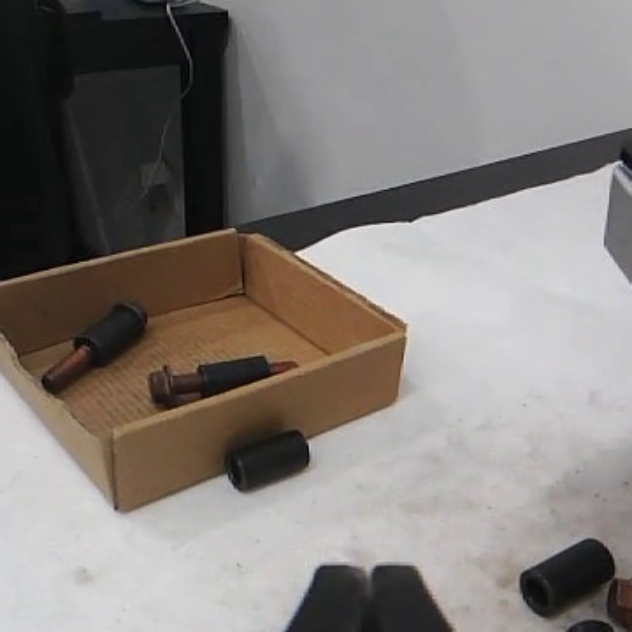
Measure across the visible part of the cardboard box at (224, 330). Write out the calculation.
Physical size ~ 16.5 cm
Opposite edges: (33, 408), (338, 284)
Size in pixels = sqrt((338 - 33)**2 + (408 - 284)**2) = 329 px
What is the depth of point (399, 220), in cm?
65.3
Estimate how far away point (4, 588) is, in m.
0.321
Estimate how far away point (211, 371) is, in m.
0.424
